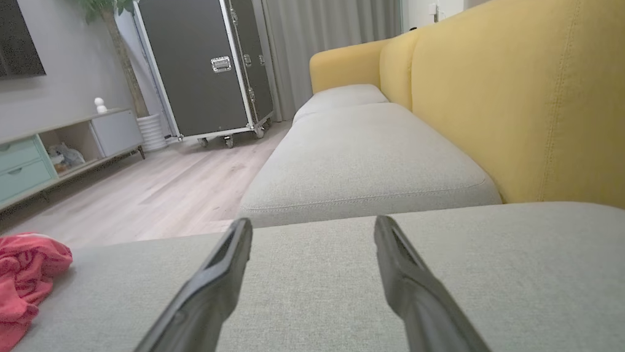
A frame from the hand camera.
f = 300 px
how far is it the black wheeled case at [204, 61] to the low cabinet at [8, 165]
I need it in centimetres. I'd say 146.7 cm.
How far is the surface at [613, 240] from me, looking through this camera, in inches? 12.7 in from the camera.
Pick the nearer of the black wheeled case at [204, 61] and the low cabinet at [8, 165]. It's the low cabinet.
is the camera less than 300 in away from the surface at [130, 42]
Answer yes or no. yes
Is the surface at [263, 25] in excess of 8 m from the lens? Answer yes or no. no
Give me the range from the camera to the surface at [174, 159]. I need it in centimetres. Roughly 266.8 cm from the viewpoint.
